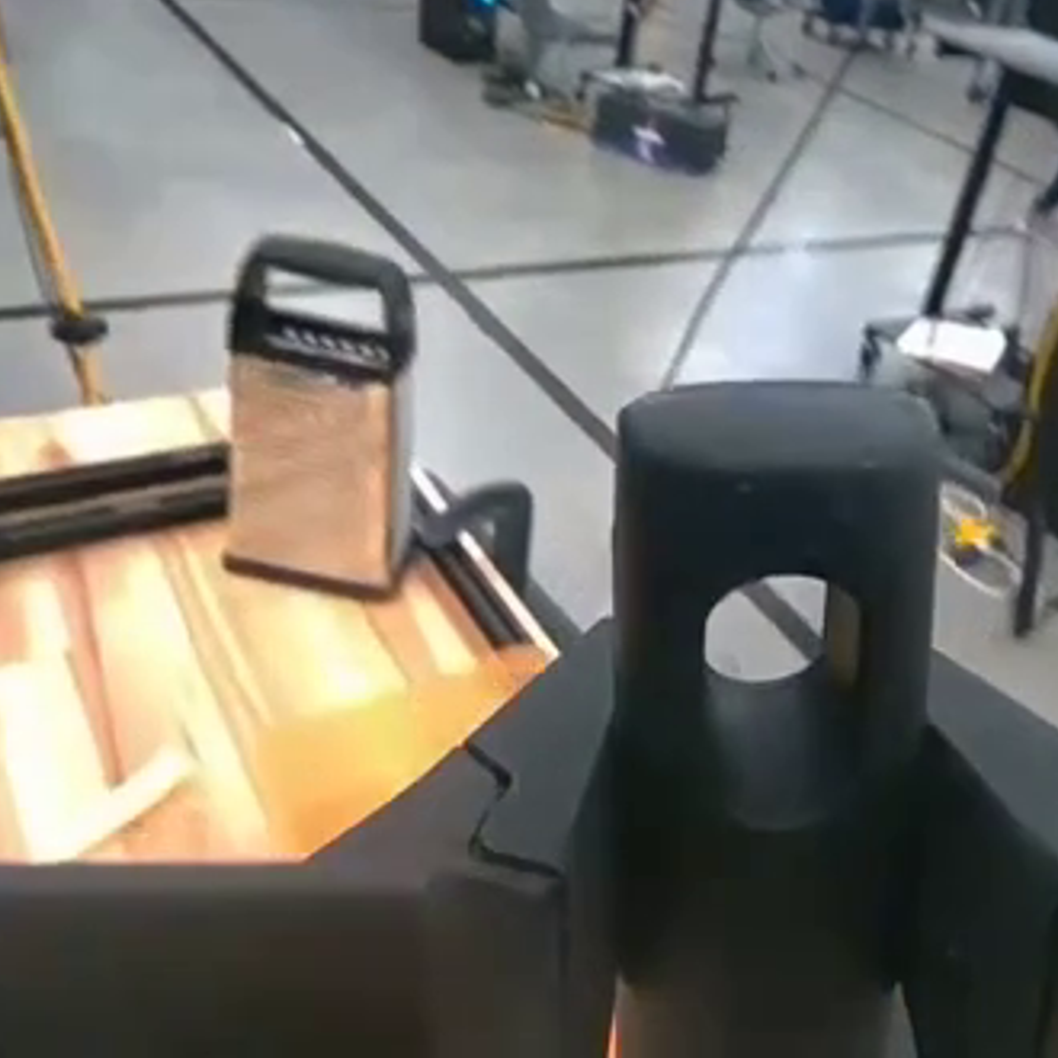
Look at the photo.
> Quick check: width of the metal grater, in m?
Looks like 0.119 m.
> how far away is the metal grater from the camera in this shot
Answer in m.
It's roughly 0.680 m from the lens.
